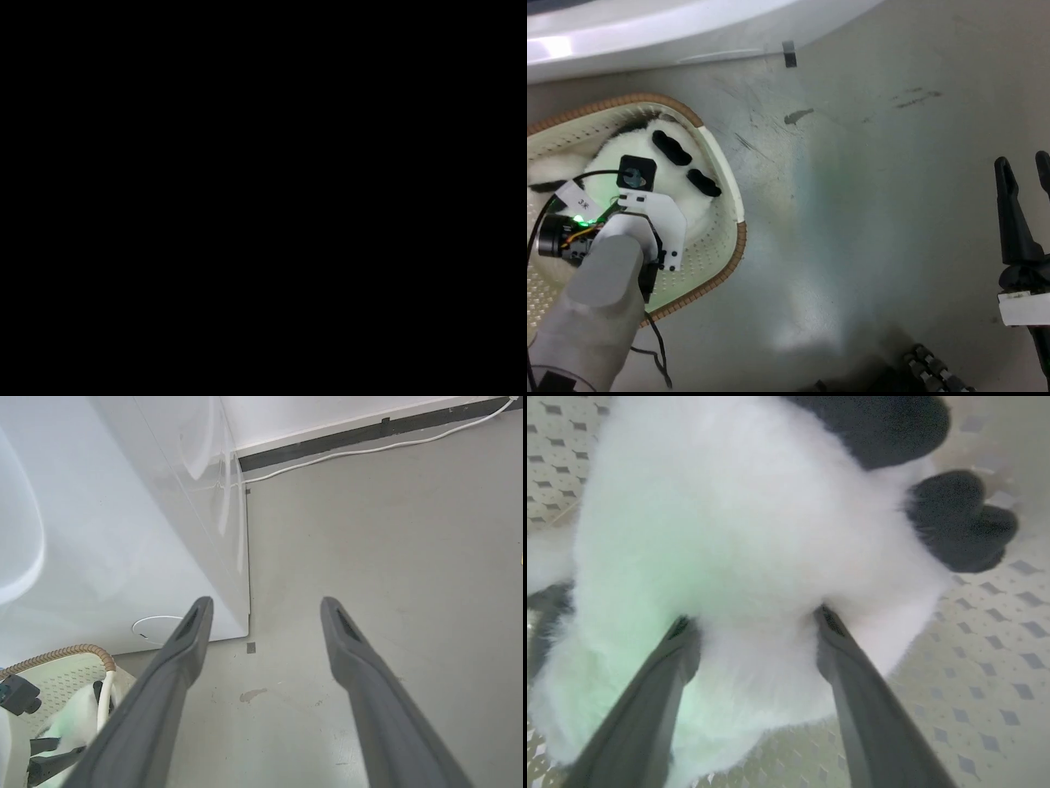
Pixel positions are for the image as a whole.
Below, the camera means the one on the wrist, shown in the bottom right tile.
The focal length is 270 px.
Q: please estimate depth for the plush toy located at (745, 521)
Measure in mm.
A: ~95 mm
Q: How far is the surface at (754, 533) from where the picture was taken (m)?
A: ~0.096 m
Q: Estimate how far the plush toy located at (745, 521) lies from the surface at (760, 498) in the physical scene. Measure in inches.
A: ~0.4 in
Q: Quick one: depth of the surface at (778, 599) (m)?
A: ~0.100 m
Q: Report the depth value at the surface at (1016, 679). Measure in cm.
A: ~10.7 cm
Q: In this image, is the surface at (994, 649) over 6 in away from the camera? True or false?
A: False
